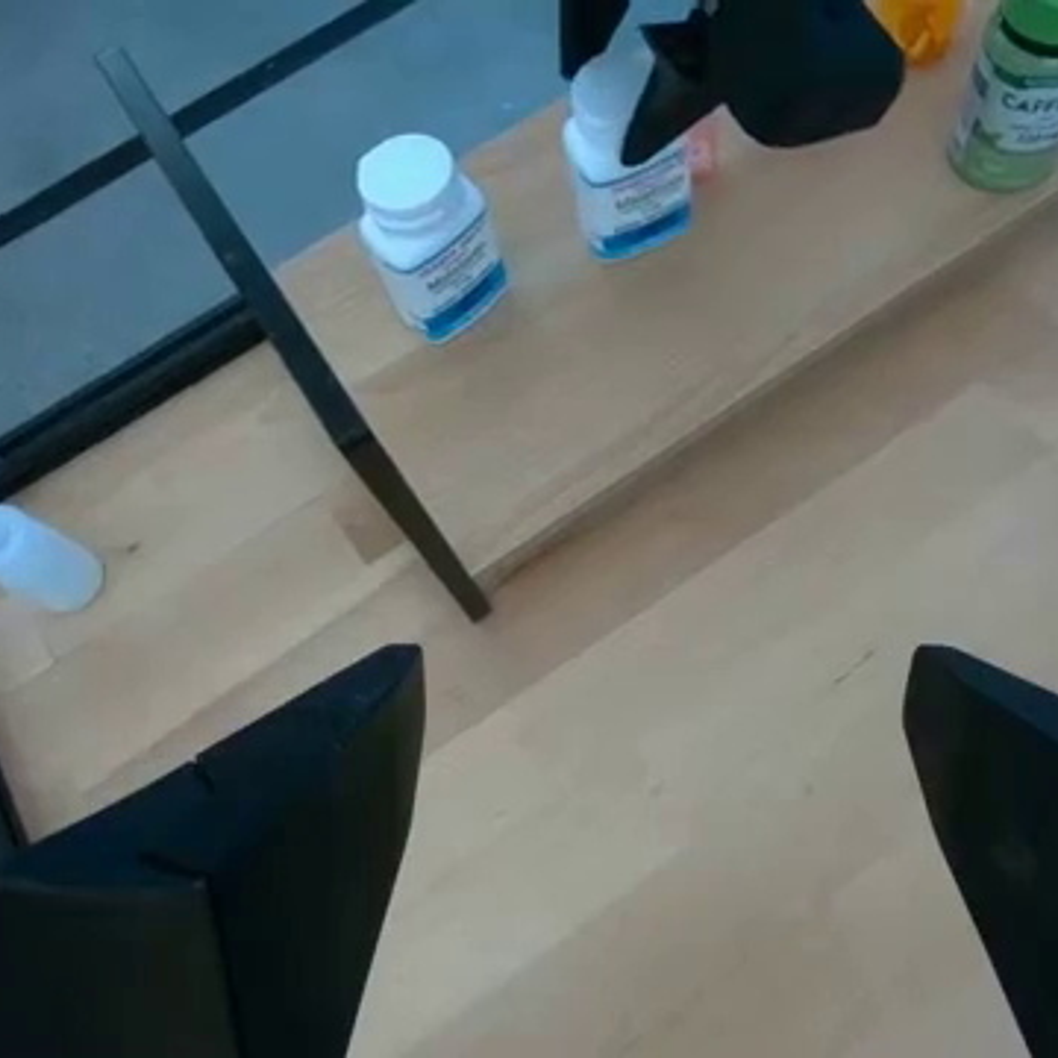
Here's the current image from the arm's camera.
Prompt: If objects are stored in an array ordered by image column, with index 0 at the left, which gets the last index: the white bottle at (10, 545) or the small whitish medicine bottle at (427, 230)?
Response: the small whitish medicine bottle

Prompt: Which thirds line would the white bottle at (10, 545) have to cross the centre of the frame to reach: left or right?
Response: right

